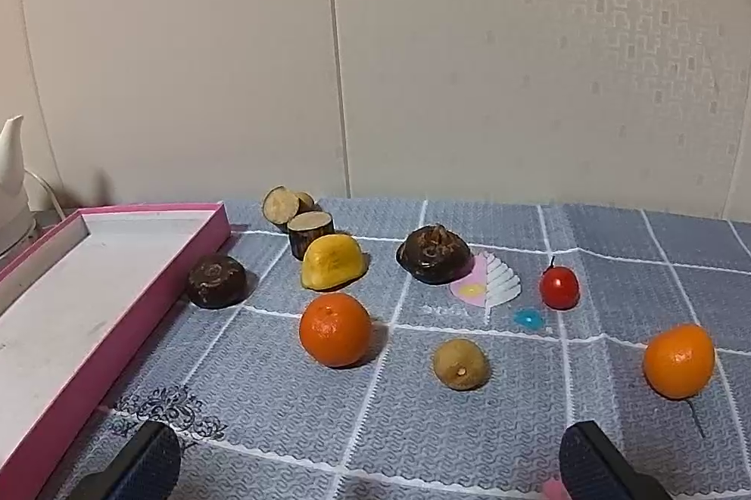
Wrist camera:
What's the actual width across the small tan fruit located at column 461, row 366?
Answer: 2.9 centimeters
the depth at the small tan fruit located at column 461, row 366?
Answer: 22.7 centimeters
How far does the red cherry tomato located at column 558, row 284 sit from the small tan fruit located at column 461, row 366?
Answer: 9.9 centimeters
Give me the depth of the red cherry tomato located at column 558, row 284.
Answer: 27.9 centimeters
